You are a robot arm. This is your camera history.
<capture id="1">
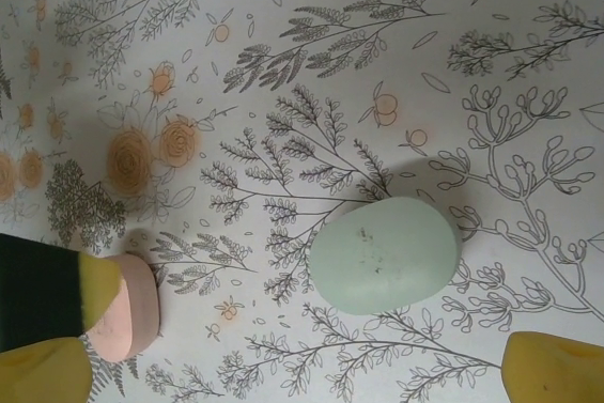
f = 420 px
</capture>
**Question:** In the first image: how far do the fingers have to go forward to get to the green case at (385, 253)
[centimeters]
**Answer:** 6.0

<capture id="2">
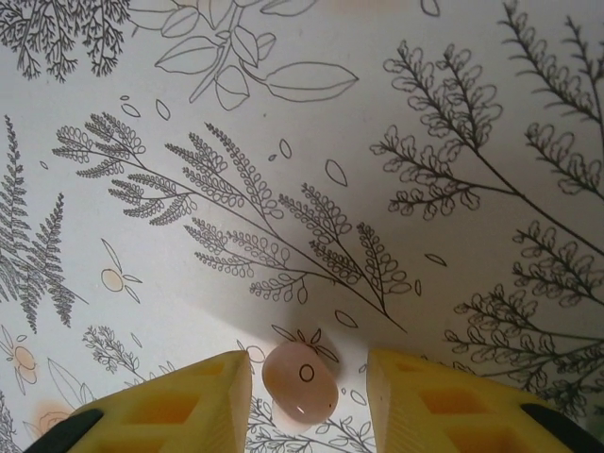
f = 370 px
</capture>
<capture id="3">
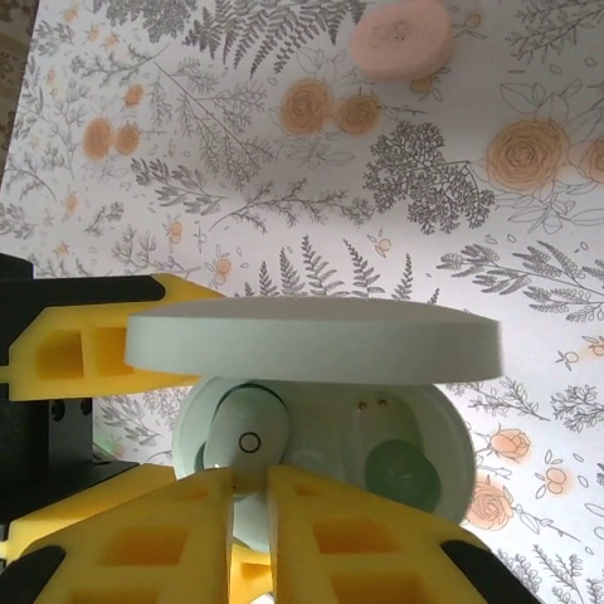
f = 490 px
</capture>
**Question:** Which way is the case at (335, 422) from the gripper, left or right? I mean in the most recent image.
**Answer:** right

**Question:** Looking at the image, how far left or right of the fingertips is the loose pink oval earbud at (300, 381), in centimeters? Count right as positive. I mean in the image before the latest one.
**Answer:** -0.2

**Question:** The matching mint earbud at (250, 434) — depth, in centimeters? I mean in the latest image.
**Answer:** 9.4

